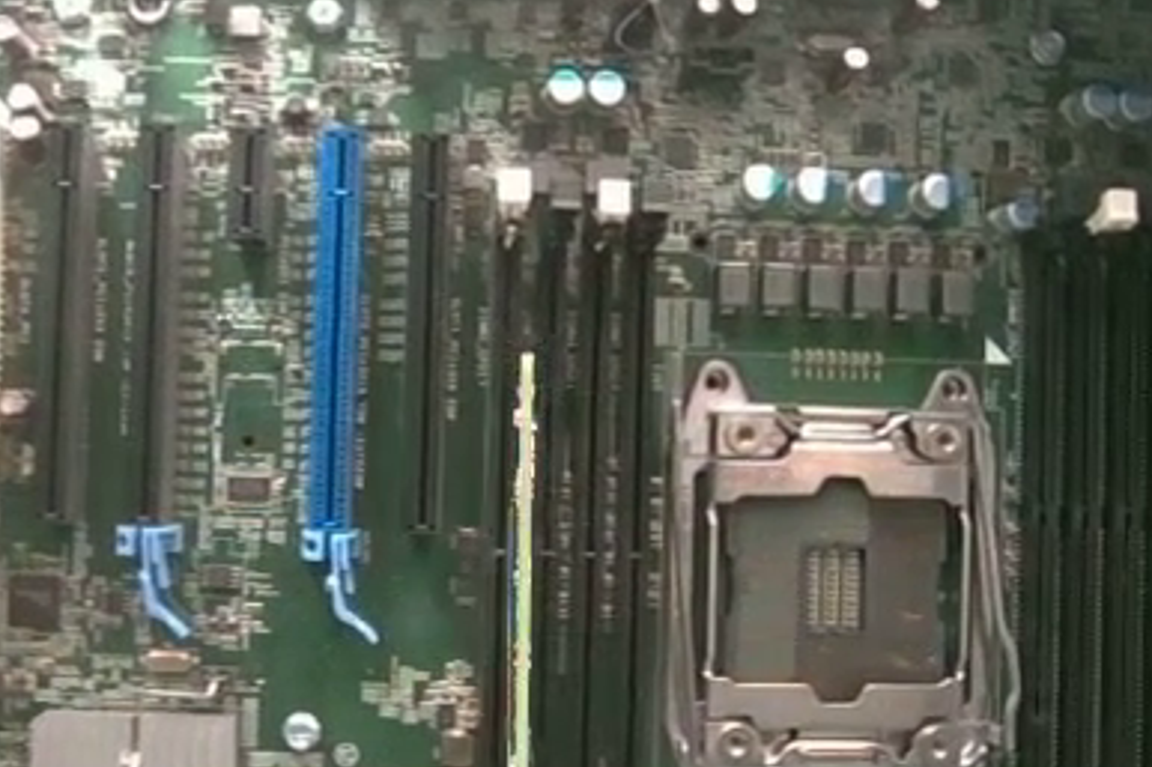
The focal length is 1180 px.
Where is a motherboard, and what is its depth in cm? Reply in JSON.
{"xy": [231, 252], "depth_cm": 27.1}
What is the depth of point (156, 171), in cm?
26.1
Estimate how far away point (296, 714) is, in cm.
26.7
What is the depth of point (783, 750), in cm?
26.6
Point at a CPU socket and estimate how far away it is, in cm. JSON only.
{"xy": [834, 580], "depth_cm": 27.1}
